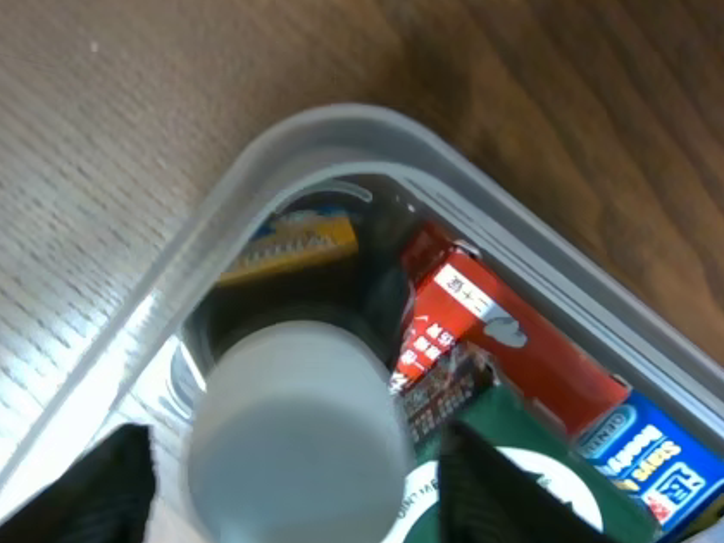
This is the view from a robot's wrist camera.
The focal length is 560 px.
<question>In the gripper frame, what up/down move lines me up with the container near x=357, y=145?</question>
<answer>2.6 cm up</answer>
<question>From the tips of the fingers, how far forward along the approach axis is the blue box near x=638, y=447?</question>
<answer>4.9 cm</answer>
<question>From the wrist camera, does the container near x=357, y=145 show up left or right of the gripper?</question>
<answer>right</answer>
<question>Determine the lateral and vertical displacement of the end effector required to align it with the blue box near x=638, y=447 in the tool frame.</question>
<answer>10.4 cm right, 4.9 cm down</answer>
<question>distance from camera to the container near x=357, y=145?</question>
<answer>17.3 cm</answer>
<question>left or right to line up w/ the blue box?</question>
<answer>right</answer>
